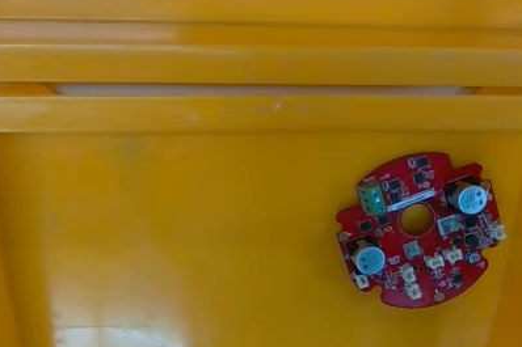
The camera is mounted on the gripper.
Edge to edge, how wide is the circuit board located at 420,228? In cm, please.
roughly 9.1 centimetres
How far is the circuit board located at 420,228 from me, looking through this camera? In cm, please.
Approximately 29.9 centimetres.
